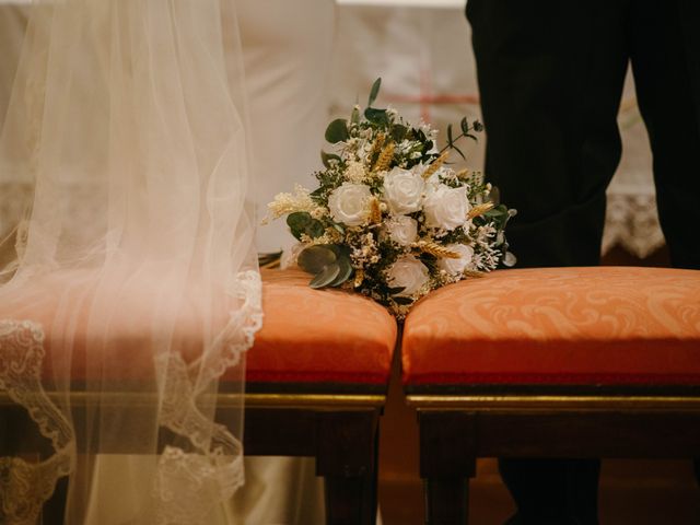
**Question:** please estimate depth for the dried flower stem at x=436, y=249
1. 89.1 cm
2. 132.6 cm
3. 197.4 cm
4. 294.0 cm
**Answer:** 2

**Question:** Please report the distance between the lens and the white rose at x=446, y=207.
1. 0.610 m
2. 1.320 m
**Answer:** 2

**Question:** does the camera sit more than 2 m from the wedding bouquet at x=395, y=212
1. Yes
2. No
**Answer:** 2

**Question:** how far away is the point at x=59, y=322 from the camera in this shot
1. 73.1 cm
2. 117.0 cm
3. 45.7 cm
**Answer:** 2

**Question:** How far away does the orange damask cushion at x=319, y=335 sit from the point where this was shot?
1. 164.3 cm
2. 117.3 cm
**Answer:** 2

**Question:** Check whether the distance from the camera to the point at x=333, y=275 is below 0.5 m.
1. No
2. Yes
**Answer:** 1

